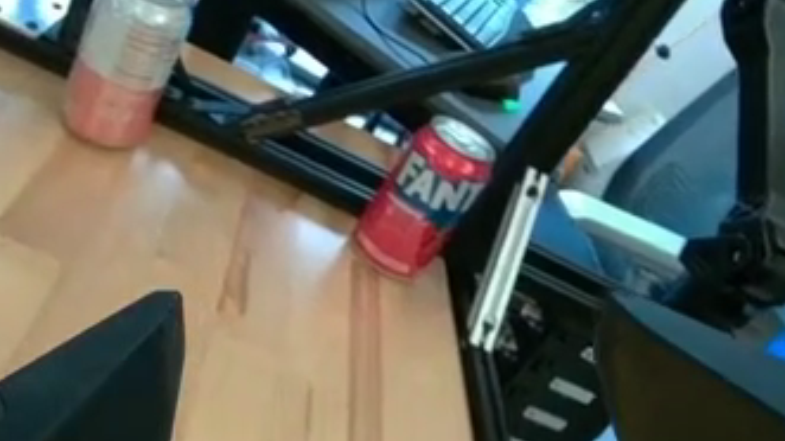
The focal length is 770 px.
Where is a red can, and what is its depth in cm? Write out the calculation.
Position in the image: (442, 169)
Endpoints: (377, 267), (469, 129)
Size in pixels = √((469 − 377)² + (267 − 129)²) = 166 px
Actual size ≈ 12.8 cm
Depth = focal length × actual size / size in pixels = 770 × 12.8 / 166 = 59.4 cm
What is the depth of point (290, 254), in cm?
56.6
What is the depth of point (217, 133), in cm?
63.0
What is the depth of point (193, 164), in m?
0.599
